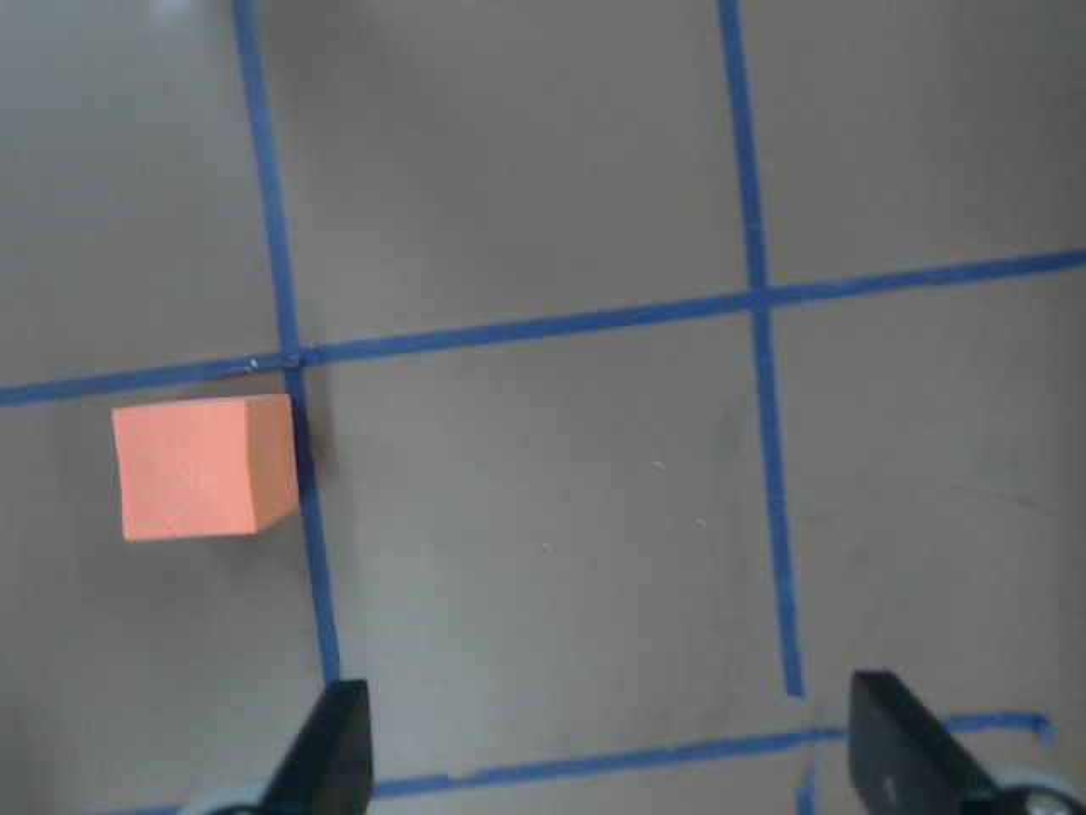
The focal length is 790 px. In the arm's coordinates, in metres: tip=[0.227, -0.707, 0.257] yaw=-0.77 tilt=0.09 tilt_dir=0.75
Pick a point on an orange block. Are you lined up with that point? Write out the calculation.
Orange block: pixel (206, 462)
Going straight down, the gripper lands at: (572, 515)
Offset right in the image ~ -0.163 m
Offset up in the image ~ 0.036 m
Image right, in the arm's axes = (cos(yaw), sin(yaw)) = (cos(-0.77), sin(-0.77)) = (0.718, -0.696)
Image up, in the arm's axes = (-sin(yaw), cos(yaw)) = (0.696, 0.718)
Move = offset right * image right + offset up * image up = -0.163 * (0.718, -0.696) + 0.036 * (0.696, 0.718) = (-0.092, 0.139) m
Target = tip + move = (0.227, -0.707) + (-0.092, 0.139) = (0.135, -0.568) m
Length of the move = sqrt((-0.092)**2 + 0.139**2) = 0.167 m
Lined up (within 0.02 m)? 0.167 >= 0.02, so no
